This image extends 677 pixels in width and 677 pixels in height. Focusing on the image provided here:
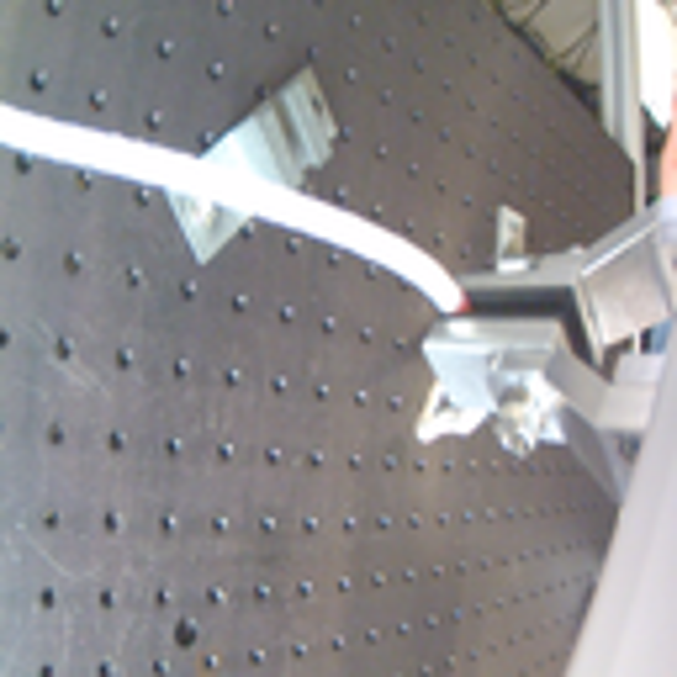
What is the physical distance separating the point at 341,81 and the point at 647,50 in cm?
54.4

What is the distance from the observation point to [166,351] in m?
0.230

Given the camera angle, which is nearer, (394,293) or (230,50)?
(230,50)

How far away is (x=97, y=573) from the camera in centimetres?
21.2

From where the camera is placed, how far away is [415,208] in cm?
32.0

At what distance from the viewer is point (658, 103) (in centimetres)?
61.6

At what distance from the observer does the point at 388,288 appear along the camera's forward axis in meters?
0.308

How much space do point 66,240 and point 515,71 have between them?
12.77 inches

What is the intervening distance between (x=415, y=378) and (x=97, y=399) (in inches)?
7.06

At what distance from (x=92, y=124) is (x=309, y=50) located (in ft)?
0.388

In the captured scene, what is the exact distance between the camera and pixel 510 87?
381mm

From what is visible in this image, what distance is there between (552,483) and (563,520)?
35 mm

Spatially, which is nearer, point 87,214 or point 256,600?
point 87,214

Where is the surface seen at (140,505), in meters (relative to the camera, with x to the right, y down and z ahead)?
(-0.082, 0.051, 0.223)

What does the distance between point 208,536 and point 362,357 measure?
0.107 m

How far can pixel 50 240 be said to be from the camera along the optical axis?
19.9 centimetres

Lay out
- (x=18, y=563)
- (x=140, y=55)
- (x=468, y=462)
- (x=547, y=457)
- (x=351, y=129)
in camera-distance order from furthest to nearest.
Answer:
(x=547, y=457), (x=468, y=462), (x=351, y=129), (x=140, y=55), (x=18, y=563)

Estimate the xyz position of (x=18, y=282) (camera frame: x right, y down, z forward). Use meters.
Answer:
(-0.120, -0.017, 0.191)

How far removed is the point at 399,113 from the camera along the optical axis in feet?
1.021

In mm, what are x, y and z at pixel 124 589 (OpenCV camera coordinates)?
(-89, 78, 219)

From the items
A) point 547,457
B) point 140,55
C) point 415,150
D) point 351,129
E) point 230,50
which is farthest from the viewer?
point 547,457

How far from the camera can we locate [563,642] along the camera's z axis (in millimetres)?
452
